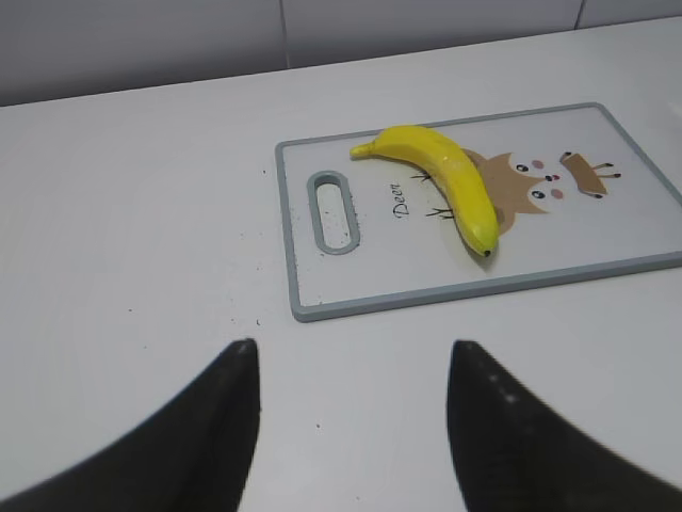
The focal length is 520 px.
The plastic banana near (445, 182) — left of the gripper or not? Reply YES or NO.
NO
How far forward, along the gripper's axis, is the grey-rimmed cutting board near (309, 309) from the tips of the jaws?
Around 268 millimetres
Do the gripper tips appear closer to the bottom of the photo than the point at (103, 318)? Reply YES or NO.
YES
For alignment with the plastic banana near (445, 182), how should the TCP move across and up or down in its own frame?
Right by 90 millimetres and down by 49 millimetres
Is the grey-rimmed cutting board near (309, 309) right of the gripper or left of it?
Left
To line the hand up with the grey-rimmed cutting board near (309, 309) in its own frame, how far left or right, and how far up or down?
Left by 30 millimetres and down by 126 millimetres
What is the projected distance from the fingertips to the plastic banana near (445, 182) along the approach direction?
Around 365 millimetres
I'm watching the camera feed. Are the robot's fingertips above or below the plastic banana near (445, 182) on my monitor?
Below
